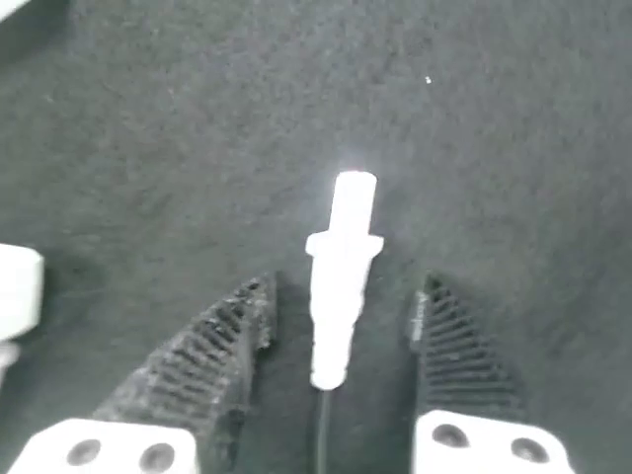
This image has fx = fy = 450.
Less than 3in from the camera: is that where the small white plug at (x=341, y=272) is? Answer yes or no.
no
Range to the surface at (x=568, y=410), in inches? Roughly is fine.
5
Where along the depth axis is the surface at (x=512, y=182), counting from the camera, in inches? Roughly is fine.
5
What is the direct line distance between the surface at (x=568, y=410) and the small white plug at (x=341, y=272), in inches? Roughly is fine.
3
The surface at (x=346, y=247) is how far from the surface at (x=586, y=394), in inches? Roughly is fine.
3
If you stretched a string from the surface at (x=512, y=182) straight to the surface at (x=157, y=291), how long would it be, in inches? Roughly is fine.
4
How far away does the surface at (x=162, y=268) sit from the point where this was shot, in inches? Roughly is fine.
5
